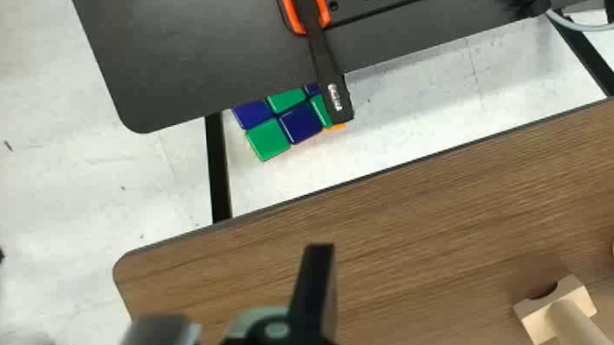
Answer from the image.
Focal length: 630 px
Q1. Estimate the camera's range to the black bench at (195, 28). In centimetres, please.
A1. 50.9 centimeters

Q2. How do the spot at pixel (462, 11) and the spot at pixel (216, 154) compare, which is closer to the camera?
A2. The spot at pixel (462, 11)

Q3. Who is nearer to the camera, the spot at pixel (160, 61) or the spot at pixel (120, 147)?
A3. The spot at pixel (160, 61)

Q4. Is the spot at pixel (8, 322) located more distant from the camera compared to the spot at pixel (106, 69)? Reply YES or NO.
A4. YES

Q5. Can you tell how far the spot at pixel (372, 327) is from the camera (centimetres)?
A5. 56.4 centimeters

